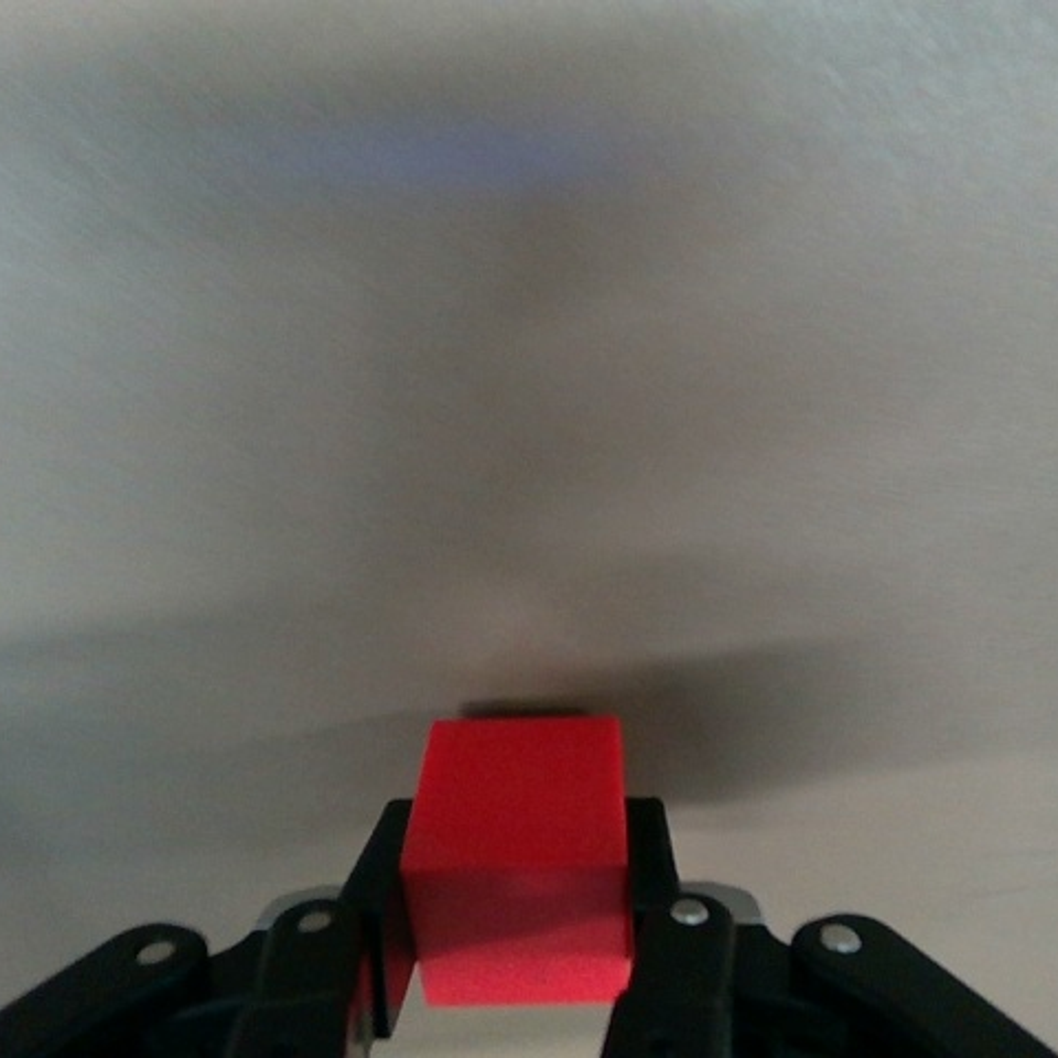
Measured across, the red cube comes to 1.4in.
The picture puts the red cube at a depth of 5.2in.
